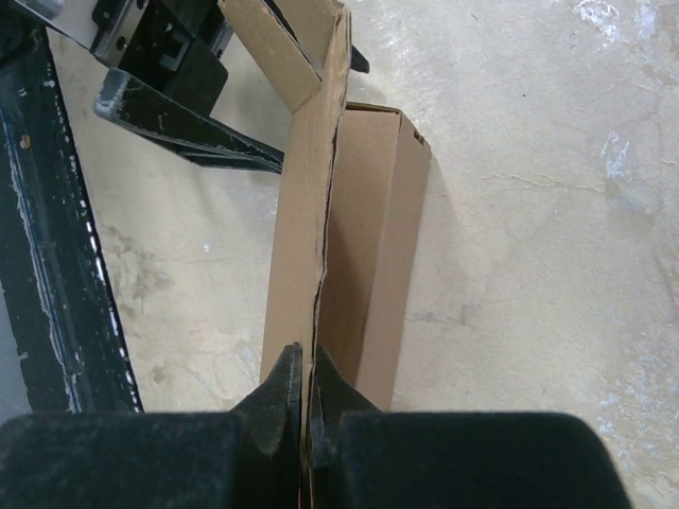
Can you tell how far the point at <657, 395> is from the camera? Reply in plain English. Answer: Somewhere near 24.9 centimetres.
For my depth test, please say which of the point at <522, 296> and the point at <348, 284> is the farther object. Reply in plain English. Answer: The point at <522, 296>, by depth.
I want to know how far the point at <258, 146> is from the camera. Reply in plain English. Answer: Maybe 24.7 centimetres.
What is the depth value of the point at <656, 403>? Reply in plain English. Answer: I'd say 24.9 centimetres.
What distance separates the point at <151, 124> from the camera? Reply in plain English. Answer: I'd estimate 20.4 centimetres.
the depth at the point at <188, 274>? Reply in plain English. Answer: Depth: 33.8 centimetres.
